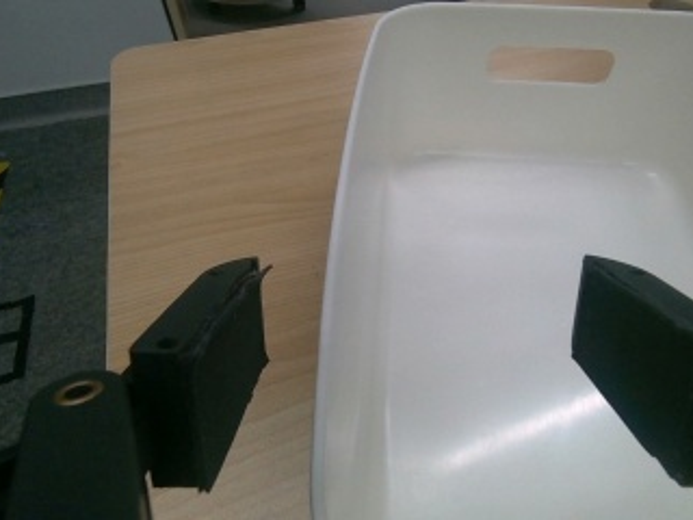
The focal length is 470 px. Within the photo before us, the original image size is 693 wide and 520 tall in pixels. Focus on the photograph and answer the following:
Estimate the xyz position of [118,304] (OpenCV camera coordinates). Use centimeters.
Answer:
(-11.5, 2.2, 24.2)

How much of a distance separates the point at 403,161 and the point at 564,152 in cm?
10.7

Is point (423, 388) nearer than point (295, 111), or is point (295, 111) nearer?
point (423, 388)

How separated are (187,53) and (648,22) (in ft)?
1.161

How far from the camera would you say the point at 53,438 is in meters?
0.057

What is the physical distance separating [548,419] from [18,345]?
3.394 ft

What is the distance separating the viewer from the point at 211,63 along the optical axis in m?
0.404

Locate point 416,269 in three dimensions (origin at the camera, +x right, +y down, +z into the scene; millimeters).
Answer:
(38, 5, 252)

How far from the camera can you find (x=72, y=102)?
1430 millimetres

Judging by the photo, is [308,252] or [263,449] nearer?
[263,449]

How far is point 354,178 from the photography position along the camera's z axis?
170 millimetres

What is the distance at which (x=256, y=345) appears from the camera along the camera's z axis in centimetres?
9.3

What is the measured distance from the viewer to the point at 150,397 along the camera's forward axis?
0.069 meters

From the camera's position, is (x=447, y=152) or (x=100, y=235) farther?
(x=100, y=235)

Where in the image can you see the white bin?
(345, 269)

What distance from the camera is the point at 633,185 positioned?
29.1 centimetres

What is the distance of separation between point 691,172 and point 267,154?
0.266 metres

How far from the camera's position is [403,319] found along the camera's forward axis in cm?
23.2
